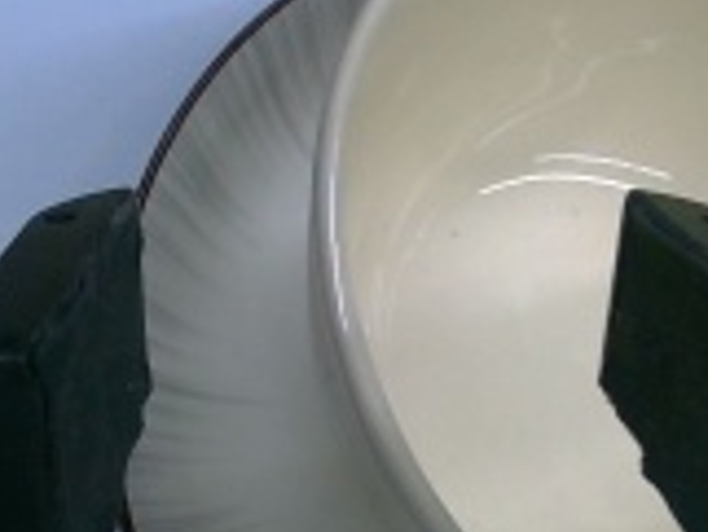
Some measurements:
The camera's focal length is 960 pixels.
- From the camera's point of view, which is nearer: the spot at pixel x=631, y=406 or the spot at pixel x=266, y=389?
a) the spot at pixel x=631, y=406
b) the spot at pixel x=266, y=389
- a
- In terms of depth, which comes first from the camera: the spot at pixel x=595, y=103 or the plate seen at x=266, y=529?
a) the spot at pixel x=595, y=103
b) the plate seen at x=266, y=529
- b
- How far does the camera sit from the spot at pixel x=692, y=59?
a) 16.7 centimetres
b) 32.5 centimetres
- a
